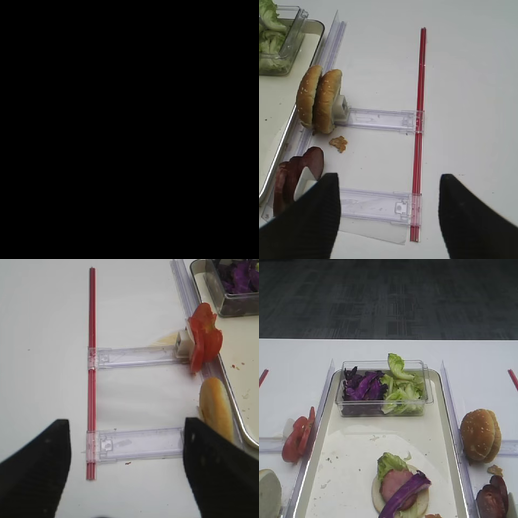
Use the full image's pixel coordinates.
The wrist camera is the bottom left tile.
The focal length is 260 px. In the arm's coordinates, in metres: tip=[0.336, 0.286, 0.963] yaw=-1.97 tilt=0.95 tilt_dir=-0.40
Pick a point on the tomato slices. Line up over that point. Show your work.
Tomato slices: at (205, 338)
Spot straight below the gripper: (124, 503)
Gap right in the image ≈ 0.111 m
Gap up in the image ≈ 0.197 m
Image right, in the arm's axes = (cos(yaw), sin(yaw)) = (cos(-1.97), sin(-1.97)) = (-0.389, -0.921)
Image up, in the arm's axes = (-sin(yaw), cos(yaw)) = (0.921, -0.389)
Move = gap right · image right + gap up · image up = 0.111 · (-0.389, -0.921) + 0.197 · (0.921, -0.389) = (0.138, -0.179) m
New position = tip + move = (0.336, 0.286) + (0.138, -0.179) = (0.474, 0.107) m
Length of the move = √(0.138² + (-0.179)²) = 0.226 m
Lined up already (within 0.02 m)? 0.226 ≥ 0.02, so no
